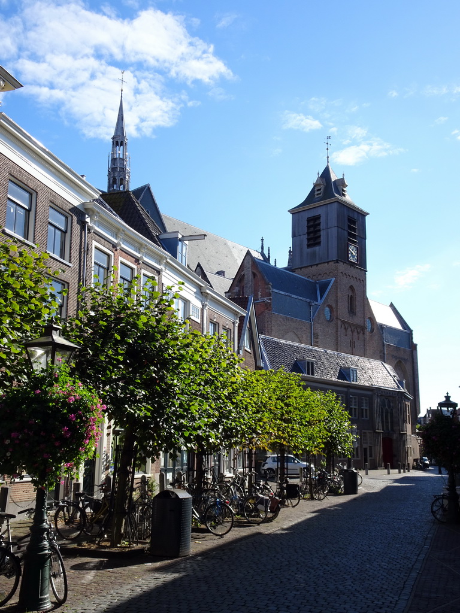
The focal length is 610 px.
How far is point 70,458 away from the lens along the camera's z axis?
756cm

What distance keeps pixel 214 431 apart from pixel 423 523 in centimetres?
767

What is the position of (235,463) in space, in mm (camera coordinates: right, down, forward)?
(295, 8110, 31438)

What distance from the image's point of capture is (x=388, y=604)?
26.4 feet

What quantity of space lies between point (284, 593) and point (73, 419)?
12.8 ft

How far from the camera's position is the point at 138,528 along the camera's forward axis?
1283 cm

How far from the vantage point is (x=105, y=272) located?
20.8m

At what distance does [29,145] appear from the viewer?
16609 mm

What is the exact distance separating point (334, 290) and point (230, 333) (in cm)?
3920

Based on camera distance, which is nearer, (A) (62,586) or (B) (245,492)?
(A) (62,586)

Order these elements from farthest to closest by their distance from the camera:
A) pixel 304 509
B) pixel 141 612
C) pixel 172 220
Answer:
pixel 172 220 → pixel 304 509 → pixel 141 612

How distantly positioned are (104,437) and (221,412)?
7.02 metres

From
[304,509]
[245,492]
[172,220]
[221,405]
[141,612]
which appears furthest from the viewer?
[172,220]

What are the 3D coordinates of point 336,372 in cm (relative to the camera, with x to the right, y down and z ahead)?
(936, 579, 5316)

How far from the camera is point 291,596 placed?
8.32 m

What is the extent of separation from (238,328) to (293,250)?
42.3 m

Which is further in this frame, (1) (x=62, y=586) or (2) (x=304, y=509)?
(2) (x=304, y=509)

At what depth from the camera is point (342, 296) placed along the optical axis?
70.4 meters

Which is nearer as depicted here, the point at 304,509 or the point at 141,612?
the point at 141,612

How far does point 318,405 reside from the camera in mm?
26328

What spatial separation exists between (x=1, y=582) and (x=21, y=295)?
3.97 metres

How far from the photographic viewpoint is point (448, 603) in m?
8.18

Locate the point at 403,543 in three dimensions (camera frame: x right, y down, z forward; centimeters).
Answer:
(386, 529, 1352)
